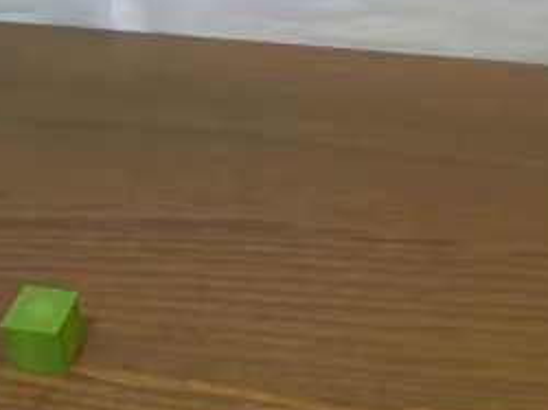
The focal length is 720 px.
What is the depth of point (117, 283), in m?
0.370
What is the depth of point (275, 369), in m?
0.322
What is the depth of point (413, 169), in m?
0.467
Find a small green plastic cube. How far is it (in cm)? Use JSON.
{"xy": [40, 325], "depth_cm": 30.5}
